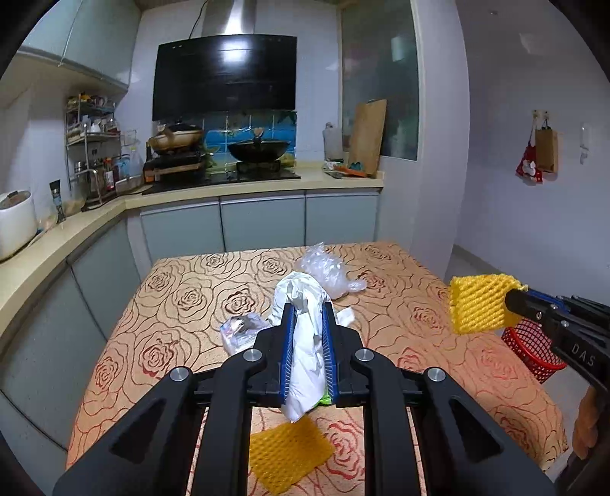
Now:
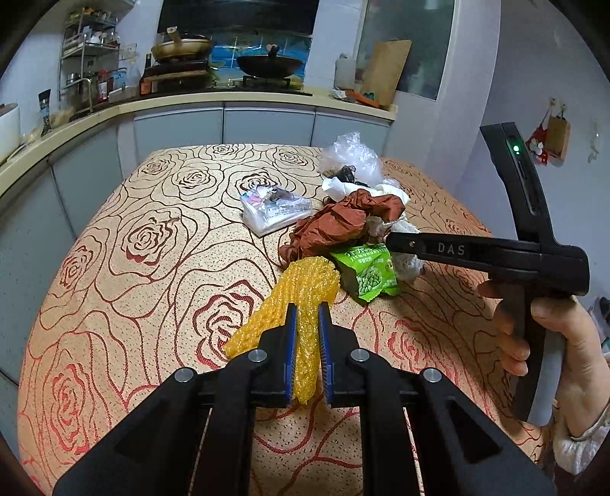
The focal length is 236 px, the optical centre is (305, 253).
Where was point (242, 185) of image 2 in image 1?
[227, 306]
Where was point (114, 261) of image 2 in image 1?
[134, 374]
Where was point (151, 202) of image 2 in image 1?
[157, 322]
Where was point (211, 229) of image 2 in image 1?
[201, 352]
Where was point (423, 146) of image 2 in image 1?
[412, 210]
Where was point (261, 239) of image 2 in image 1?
hidden
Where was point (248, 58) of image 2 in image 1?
[237, 146]
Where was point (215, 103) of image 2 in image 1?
[211, 198]
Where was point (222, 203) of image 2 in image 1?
[210, 326]
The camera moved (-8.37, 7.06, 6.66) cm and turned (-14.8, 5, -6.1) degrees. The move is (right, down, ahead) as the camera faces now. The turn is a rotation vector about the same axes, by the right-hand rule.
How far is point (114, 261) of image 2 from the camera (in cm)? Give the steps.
Match in image 1: (134, 374)
Lens distortion: too large to triangulate
Estimated depth: about 17.3 cm
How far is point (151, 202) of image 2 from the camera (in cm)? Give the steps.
Match in image 1: (157, 322)
Lens distortion: too large to triangulate
Estimated depth: about 25.6 cm
